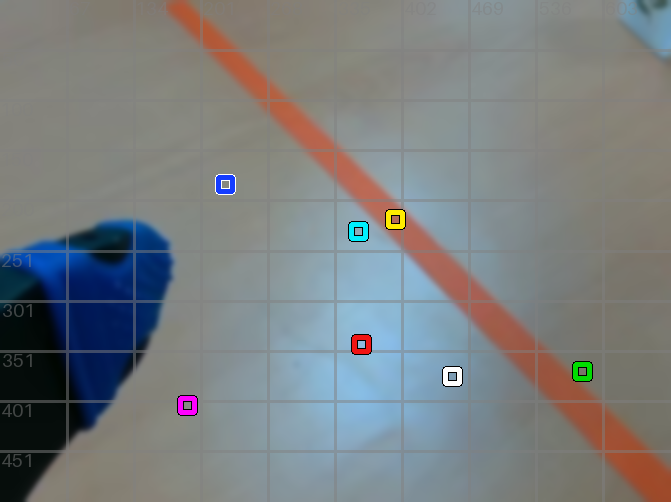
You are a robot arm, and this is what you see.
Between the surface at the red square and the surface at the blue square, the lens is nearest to the surface at the red square.
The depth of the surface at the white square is 33.8 cm.
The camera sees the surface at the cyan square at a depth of 39.5 cm.
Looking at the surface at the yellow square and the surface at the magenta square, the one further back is the surface at the yellow square.
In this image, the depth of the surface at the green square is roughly 33.5 cm.
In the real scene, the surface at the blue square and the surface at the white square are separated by 18.5 cm, point to point.
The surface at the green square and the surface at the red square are 11.4 cm apart.
